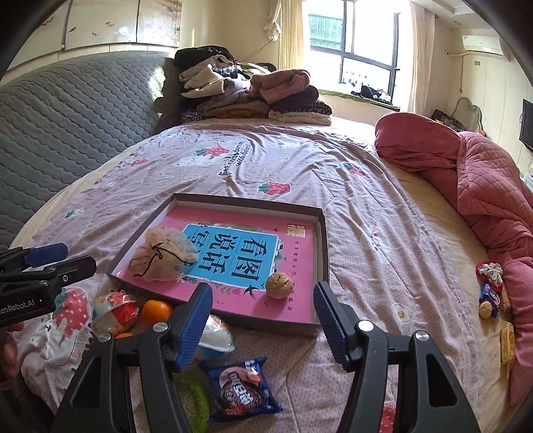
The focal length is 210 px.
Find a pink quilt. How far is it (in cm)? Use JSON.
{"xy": [411, 151], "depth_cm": 57.9}
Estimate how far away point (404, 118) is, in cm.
57.6
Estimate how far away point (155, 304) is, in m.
0.200
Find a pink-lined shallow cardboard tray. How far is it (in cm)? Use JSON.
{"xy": [245, 239], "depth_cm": 33.3}
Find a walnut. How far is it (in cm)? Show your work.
Location: (280, 286)
Edges: (269, 276), (288, 295)
Size in the image = sqrt((288 - 269)**2 + (295 - 276)**2) = 27 px
True size ~ 3.2 cm
Depth = focal length * true size / size in the image = 210 * 3.2 / 27 = 24.9 cm
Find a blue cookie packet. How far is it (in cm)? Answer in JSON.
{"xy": [239, 385], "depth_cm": 14.9}
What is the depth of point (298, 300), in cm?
24.4
